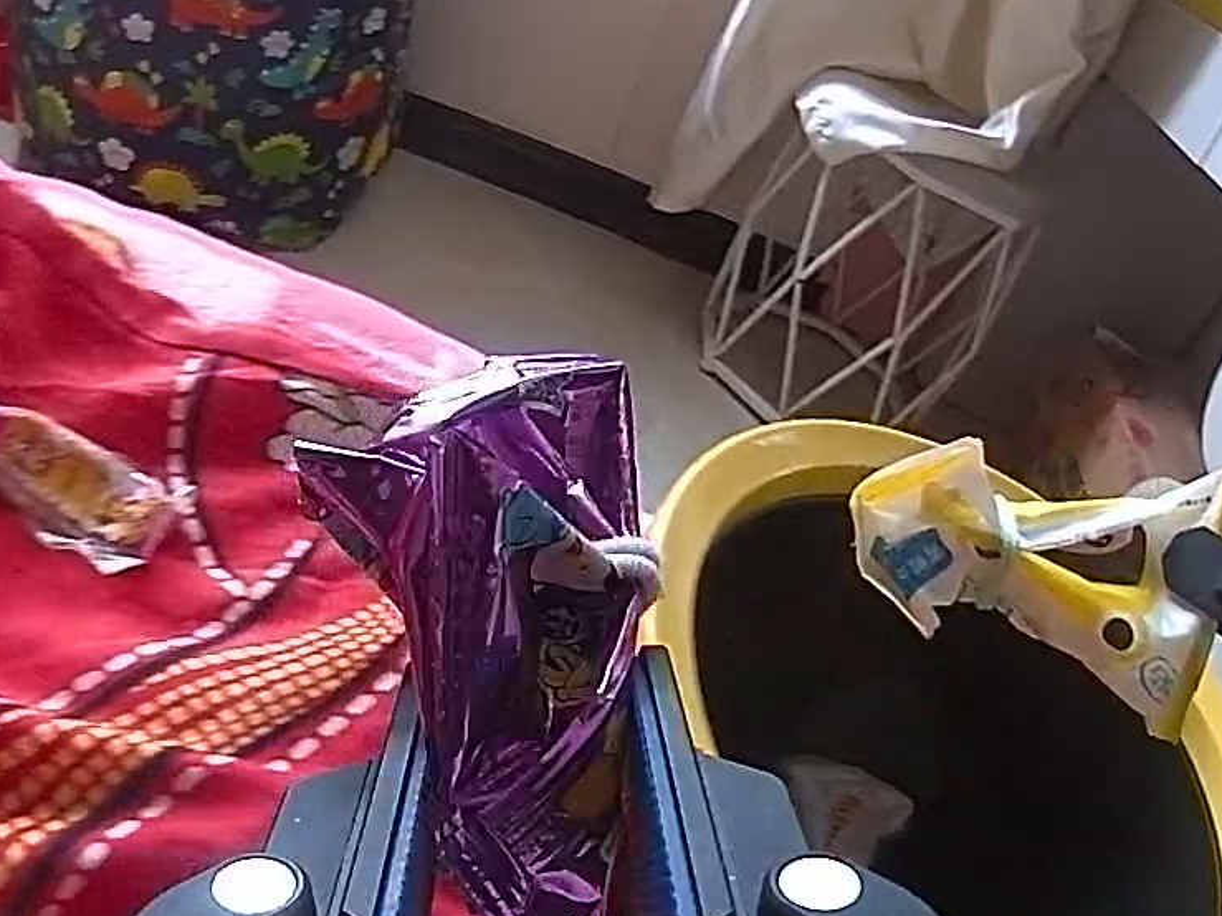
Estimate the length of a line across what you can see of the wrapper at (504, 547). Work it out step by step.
Real size ≈ 5.3 cm
Endpoints: (444, 383), (612, 836)
Size in pixels = sqrt((612 - 444)^2 + (836 - 383)^2) = 483 px
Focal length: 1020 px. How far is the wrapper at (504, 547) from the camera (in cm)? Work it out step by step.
Depth = focal length * real size / size in pixels = 1020 * 5.3 / 483 = 11.2 cm
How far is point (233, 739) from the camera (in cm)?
22.0
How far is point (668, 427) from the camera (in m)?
1.260
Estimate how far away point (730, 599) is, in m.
0.354
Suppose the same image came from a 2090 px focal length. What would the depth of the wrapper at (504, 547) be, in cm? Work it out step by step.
Depth = focal length * real size / size in pixels = 2090 * 5.3 / 483 = 22.9 cm
